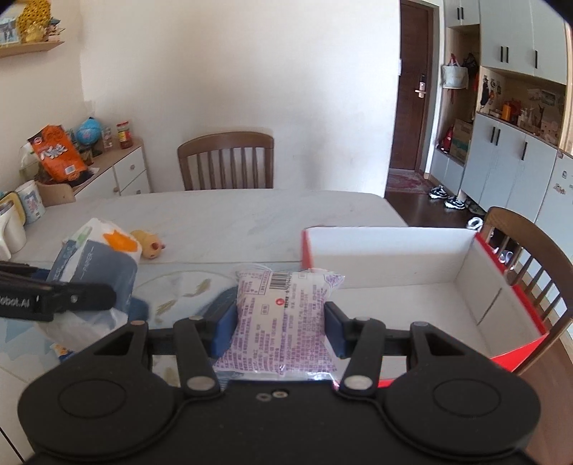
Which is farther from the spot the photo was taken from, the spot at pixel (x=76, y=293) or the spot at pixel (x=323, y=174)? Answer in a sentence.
The spot at pixel (x=323, y=174) is the more distant one.
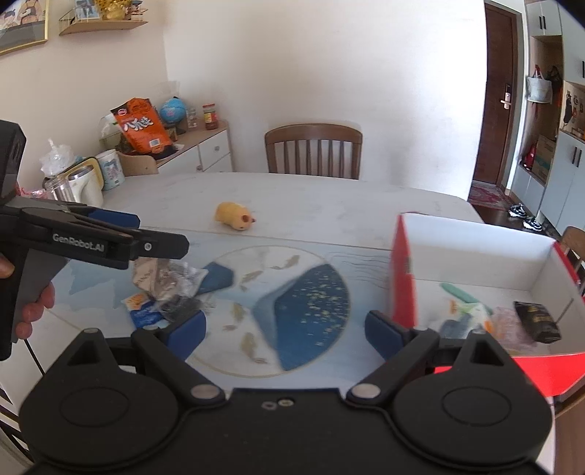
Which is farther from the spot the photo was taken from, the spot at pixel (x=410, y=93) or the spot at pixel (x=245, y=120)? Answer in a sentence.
The spot at pixel (x=245, y=120) is the more distant one.
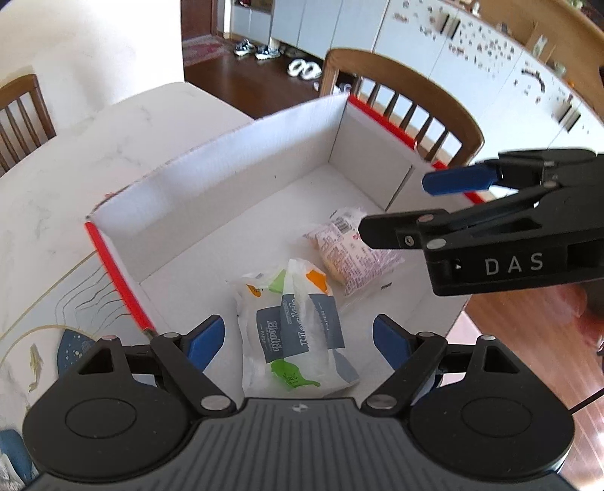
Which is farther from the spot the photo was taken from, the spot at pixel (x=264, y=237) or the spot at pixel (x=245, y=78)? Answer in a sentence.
The spot at pixel (x=245, y=78) is the more distant one.
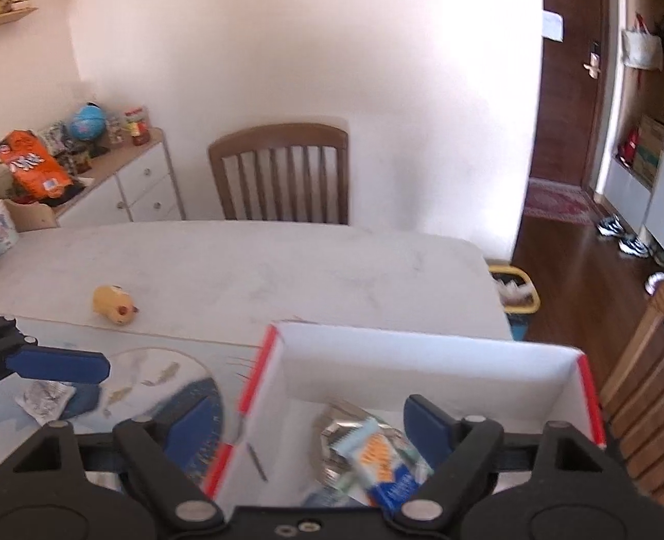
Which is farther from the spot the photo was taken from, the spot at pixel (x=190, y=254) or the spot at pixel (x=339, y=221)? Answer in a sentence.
The spot at pixel (x=339, y=221) is the more distant one.
